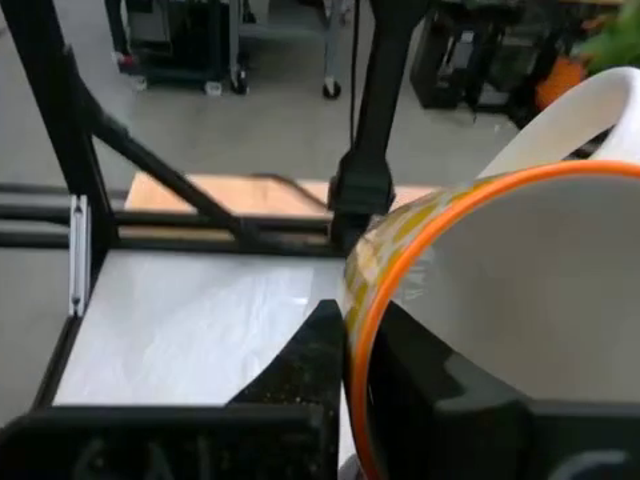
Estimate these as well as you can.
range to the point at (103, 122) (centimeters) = 47.9
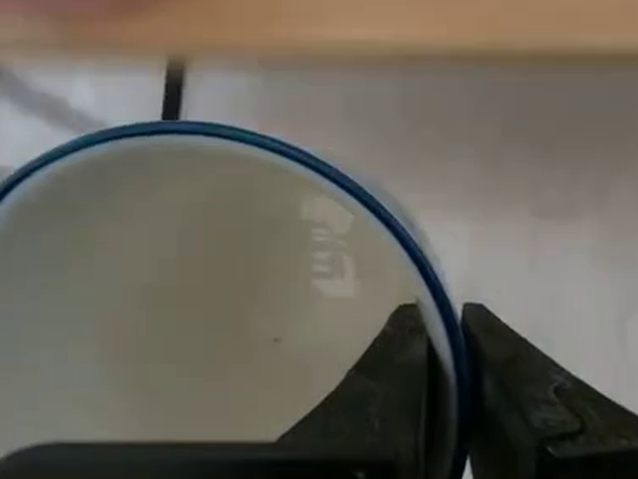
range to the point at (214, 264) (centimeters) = 13.2
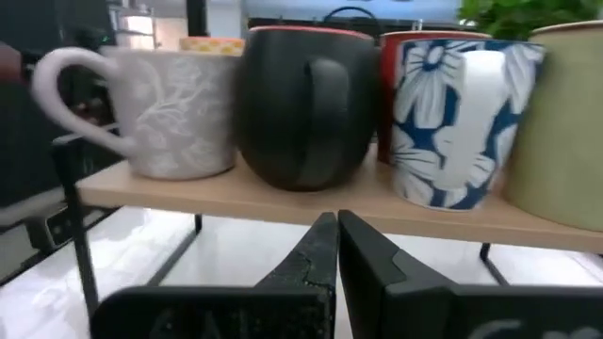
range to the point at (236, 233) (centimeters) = 43.1
